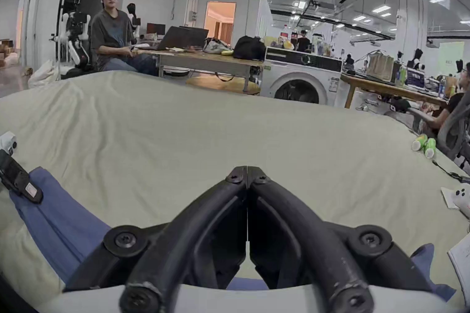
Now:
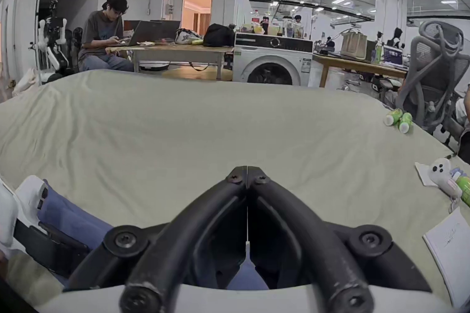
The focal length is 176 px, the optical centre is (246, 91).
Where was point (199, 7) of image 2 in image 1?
[222, 16]
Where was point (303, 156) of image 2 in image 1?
[347, 180]
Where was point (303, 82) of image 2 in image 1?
[330, 102]
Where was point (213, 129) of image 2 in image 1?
[258, 149]
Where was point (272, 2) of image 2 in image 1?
[294, 16]
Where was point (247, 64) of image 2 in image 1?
[276, 80]
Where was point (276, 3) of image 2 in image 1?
[297, 17]
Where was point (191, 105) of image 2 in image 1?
[228, 120]
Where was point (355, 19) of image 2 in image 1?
[375, 37]
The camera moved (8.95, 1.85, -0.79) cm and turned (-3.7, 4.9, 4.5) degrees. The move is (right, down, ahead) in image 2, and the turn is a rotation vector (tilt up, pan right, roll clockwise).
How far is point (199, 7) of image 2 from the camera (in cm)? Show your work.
Same point in image 1: (222, 16)
Lens distortion: too large to triangulate
Estimated depth ≈ 610.3 cm
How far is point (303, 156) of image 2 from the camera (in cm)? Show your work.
Same point in image 1: (347, 180)
Lens distortion: too large to triangulate
Estimated depth ≈ 36.5 cm
